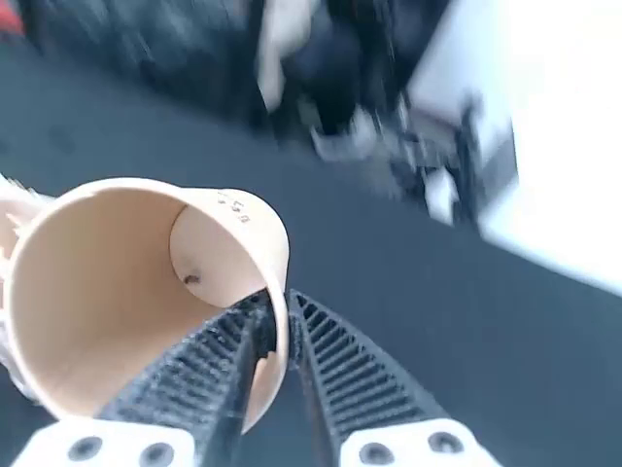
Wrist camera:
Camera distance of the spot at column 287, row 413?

Roughly 15.2 in.

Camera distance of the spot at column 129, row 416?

Roughly 3.3 in.

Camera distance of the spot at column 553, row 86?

Roughly 52.3 in.

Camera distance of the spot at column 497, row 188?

Roughly 53.5 in.

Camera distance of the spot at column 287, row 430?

Roughly 14.9 in.

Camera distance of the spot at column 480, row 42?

Roughly 67.7 in.

